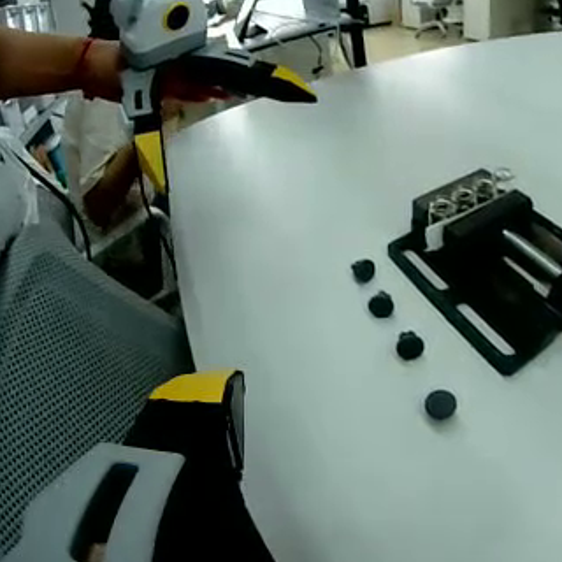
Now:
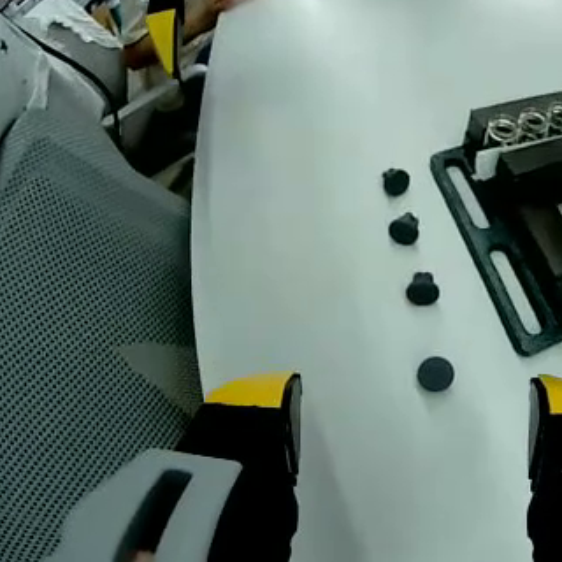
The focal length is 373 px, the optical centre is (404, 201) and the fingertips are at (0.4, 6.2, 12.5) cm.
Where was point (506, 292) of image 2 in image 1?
[478, 331]
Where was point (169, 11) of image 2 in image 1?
[153, 132]
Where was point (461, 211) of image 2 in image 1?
[422, 281]
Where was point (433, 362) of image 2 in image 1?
[436, 395]
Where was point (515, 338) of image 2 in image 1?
[496, 362]
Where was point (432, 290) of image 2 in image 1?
[418, 343]
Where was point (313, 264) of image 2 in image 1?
[309, 346]
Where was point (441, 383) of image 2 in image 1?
[447, 410]
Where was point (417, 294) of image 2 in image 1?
[405, 348]
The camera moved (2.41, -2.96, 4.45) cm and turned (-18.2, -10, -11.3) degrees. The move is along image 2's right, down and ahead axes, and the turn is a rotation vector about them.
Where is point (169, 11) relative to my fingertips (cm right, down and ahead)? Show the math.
Same point in image 1: (153, 132)
Lens distortion: too large to triangulate
Depth: about 18.8 cm
Right of the camera: about -15.6 cm
Down from the camera: about -12.7 cm
From the fingertips = (right, down, depth) - fingertips = (-15.6, -12.7, 18.8) - (0.4, 6.2, 12.5) = (-16.0, -18.9, 6.3) cm
Is that point where the fingertips would close? no
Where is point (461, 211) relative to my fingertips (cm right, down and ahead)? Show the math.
Same point in image 1: (422, 281)
Lens distortion: small
Corrected for the turn = (422, 281) rotated by (18.2, 10, 11.3) degrees = (483, 171)
Disparity in y = 171 - 211 = -40 px
Pixels from centre = 171 - 201 = -30 px
Depth = (focal length * move down - pixels from centre * move ahead) / disparity = (373 * (-2.96) - (-30) * 4.45) / (-40) = (-1104.08 - (-133.5)) / (-40) = -970.58 / (-40) = 24.3 cm
Right of the camera = (x - centre x) * depth / focal length = (461 - 404) * 24.3 / 373 = 3.7 cm
Down from the camera = (y - centre y) * depth / focal length = (211 - 201) * 24.3 / 373 = 0.7 cm
From the fingertips = (right, down, depth) - fingertips = (3.7, 0.7, 24.3) - (0.4, 6.2, 12.5) = (3.3, -5.5, 11.8) cm
Is that point where the fingertips would close? no
